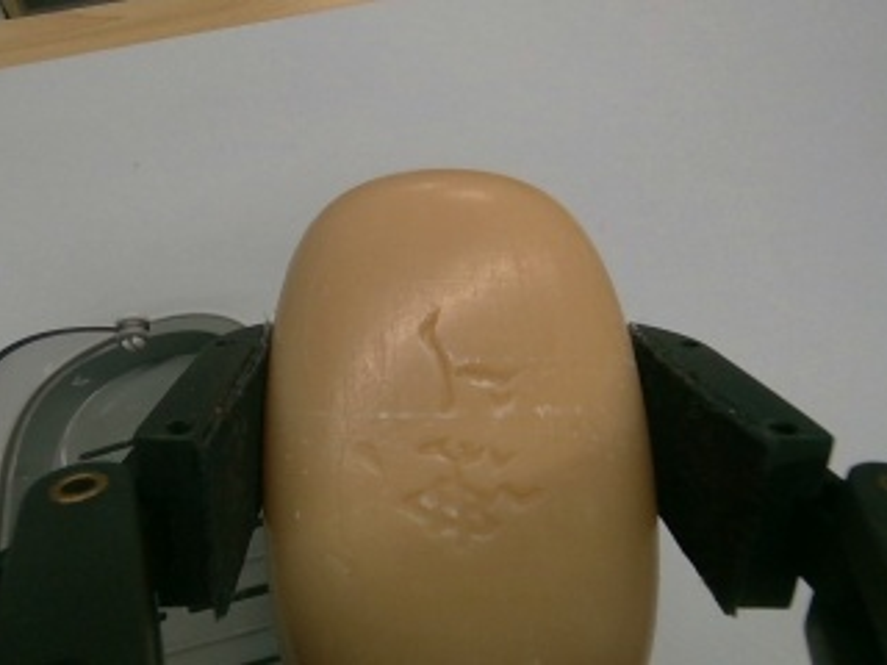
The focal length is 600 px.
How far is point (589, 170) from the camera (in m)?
0.291
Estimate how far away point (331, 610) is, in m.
0.074
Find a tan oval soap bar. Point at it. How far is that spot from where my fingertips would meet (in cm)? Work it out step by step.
Where the fingertips would meet: at (436, 372), depth ≈ 11.4 cm
Tan oval soap bar: at (461, 489), depth ≈ 7.5 cm
Forward = object depth − fingertip depth = 7.5 − 11.4 = -3.9 cm
Right of the fingertips ≈ 0.0 cm
Down from the fingertips ≈ 1.2 cm
Distance = √(forward² + right² + down²) = √((-3.9)² + 0.0² + 1.2²) = 4.1 cm
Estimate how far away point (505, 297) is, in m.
0.084
